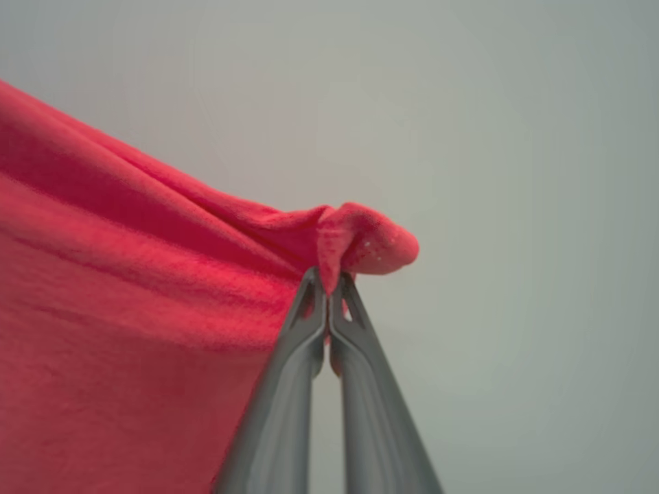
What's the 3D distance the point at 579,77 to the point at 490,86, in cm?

7.1

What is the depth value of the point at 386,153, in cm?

19.9

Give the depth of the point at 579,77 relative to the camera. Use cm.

21.3

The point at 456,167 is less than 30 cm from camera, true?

yes

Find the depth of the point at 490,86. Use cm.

19.5

